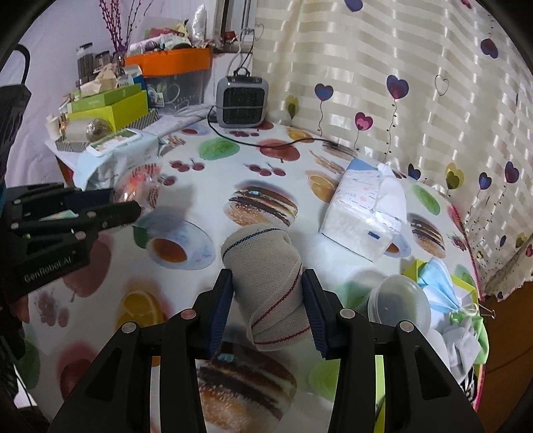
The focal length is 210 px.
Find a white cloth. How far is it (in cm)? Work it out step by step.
Position in the image: (263, 262)
Edges: (235, 296), (300, 275)
Size in pixels = sqrt((300 - 235)^2 + (296 - 275)^2) = 68 px
Physical size ≈ 3.9 cm
Depth = focal length * physical size / size in pixels = 210 * 3.9 / 68 = 12.0 cm
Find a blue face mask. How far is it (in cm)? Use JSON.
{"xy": [435, 283], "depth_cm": 17.6}
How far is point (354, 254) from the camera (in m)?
0.237
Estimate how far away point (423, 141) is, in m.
0.367
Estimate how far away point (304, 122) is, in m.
0.489
